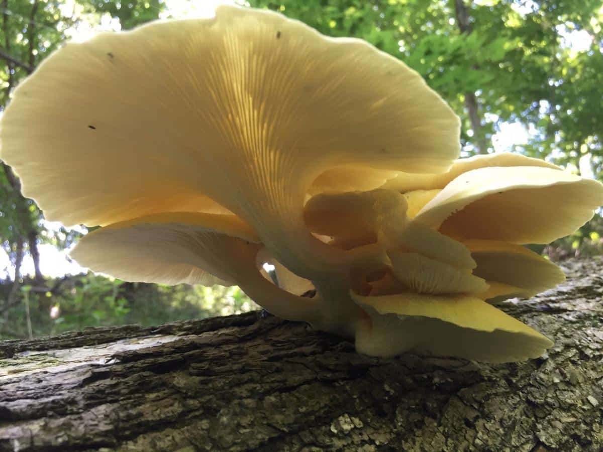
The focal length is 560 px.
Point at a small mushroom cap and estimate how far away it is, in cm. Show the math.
Location: (445, 329)
Edges: (362, 322), (551, 343)
Apparent size = sqrt((551 - 362)^2 + (343 - 322)^2) = 190 px
Real size: about 5.7 cm
Depth = focal length * real size / apparent size = 560 * 5.7 / 190 = 16.8 cm
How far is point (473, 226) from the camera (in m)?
0.197
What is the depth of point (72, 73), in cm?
13.9
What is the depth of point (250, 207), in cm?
16.8
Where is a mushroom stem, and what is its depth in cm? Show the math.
Location: (280, 300)
Edges: (239, 281), (319, 317)
Apparent size = sqrt((319 - 239)^2 + (317 - 281)^2) = 88 px
Real size: about 2.9 cm
Depth = focal length * real size / apparent size = 560 * 2.9 / 88 = 18.5 cm
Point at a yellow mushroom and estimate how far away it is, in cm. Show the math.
Location: (189, 258)
Edges: (87, 234), (315, 301)
Apparent size = sqrt((315 - 87)^2 + (301 - 234)^2) = 238 px
Real size: about 8.0 cm
Depth = focal length * real size / apparent size = 560 * 8.0 / 238 = 18.8 cm
